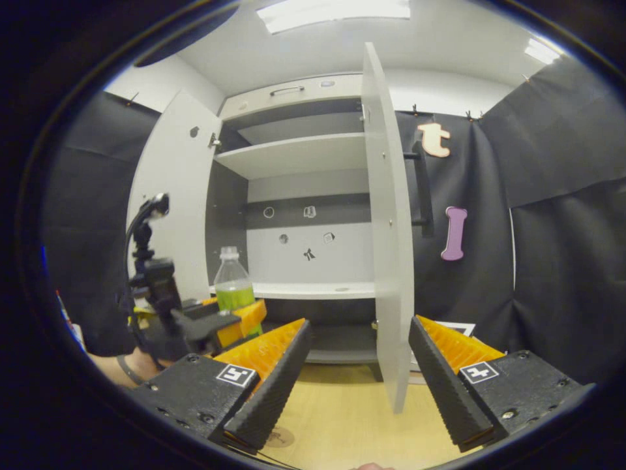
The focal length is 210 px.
Q: Work out how far the point at column 328, row 220 is from the point at column 431, row 155. (in centimeters) Answer in a sentence.
A: The estimated distance from the point at column 431, row 155 to the point at column 328, row 220 is 70.8 cm.
Q: Give the 3D distance separating the point at column 512, row 176 and the point at column 358, row 351. (in centimeters) Answer in a sentence.
A: The point at column 512, row 176 and the point at column 358, row 351 are 115.5 cm apart.
Q: Compared with the point at column 494, row 344, is the point at column 353, row 81 closer to the camera?
A: Yes.
